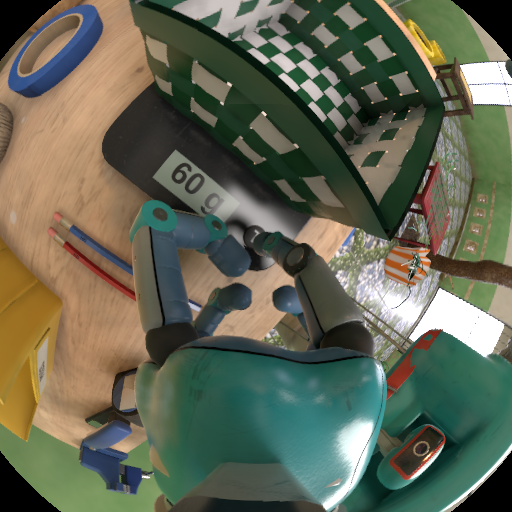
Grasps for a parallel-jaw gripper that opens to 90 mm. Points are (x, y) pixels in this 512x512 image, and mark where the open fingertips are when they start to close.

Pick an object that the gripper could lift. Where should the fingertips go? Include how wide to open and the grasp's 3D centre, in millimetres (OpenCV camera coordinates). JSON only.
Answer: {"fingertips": [[63, 41], [114, 3]], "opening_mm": 66, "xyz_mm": [-170, -239, 25]}

